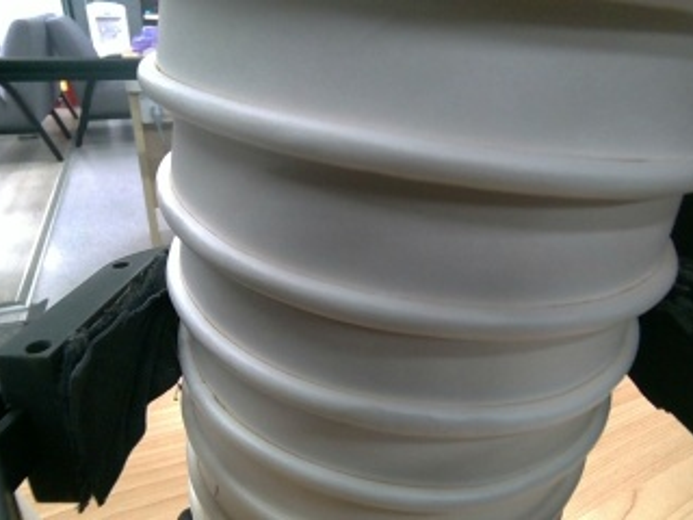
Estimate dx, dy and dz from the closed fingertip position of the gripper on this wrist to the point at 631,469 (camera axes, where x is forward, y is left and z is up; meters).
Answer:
(0.206, -0.186, -0.136)

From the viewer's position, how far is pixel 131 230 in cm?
206.8

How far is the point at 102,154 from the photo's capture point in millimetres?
2956

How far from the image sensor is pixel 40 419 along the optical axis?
0.209 ft

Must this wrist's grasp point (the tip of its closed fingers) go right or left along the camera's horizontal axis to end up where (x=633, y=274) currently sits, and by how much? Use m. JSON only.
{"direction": "right", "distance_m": 0.022}

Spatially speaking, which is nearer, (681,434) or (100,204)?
(681,434)

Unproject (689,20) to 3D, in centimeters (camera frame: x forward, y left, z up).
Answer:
(3.8, -2.8, 2.0)

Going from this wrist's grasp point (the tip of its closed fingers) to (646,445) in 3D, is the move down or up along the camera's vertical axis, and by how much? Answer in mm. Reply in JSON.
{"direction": "down", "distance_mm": 127}

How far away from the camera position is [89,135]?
3.319 metres

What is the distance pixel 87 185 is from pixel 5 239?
648 millimetres

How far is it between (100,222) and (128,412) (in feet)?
7.621

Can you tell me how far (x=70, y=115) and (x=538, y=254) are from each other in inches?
157.82

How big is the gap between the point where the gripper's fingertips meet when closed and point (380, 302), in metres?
0.067

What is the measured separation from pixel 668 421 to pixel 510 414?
395 mm

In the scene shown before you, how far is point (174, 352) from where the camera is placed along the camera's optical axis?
87 millimetres

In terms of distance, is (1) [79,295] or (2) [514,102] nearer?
(2) [514,102]

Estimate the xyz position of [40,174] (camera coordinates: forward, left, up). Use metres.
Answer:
(2.598, 1.701, 0.475)

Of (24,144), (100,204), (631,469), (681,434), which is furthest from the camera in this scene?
(24,144)

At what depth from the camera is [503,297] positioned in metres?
0.047

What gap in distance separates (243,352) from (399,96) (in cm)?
3.6

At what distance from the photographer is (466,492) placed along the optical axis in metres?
0.061

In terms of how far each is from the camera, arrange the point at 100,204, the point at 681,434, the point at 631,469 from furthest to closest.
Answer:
the point at 100,204 > the point at 681,434 > the point at 631,469

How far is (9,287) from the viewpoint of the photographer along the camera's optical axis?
1.626 m

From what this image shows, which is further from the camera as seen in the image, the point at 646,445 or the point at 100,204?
the point at 100,204

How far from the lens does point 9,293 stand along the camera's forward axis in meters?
1.592

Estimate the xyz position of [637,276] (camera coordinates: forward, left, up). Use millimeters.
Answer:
(53, -33, -2)
